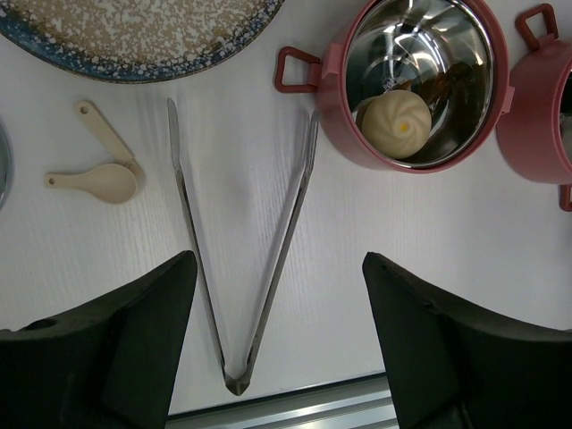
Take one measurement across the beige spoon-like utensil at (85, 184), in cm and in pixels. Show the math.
Actual size ≈ 7.4 cm
Edges: (46, 184), (137, 184)
Apparent size = 137 - 46 = 91 px
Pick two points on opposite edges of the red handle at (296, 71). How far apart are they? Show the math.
Actual size ≈ 3.6 cm
Edges: (294, 92), (300, 50)
Apparent size = √((300 - 294)² + (92 - 50)²) = 42 px
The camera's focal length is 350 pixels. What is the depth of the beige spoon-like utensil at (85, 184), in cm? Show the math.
Depth = focal length × actual size / apparent size = 350 × 7.4 / 91 = 28.5 cm
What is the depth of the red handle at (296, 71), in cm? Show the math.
Depth = focal length × actual size / apparent size = 350 × 3.6 / 42 = 30.0 cm
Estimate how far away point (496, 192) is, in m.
0.369
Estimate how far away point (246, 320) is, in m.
0.339
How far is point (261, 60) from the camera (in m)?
0.299
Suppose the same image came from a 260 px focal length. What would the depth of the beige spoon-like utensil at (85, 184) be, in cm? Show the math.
Depth = focal length × actual size / apparent size = 260 × 7.4 / 91 = 21.1 cm
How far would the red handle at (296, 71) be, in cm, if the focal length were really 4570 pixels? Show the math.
Depth = focal length × actual size / apparent size = 4570 × 3.6 / 42 = 391.7 cm
